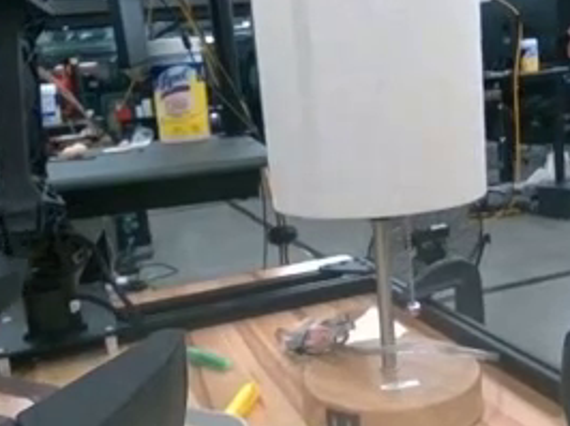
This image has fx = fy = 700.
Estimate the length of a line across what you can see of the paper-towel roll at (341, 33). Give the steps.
Actual size ≈ 13.9 cm
Edges: (256, 37), (479, 27)
Apparent size = √((479 − 256)² + (37 − 27)²) = 223 px
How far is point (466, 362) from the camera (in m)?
0.54
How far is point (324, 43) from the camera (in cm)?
40.5
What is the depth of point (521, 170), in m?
5.38
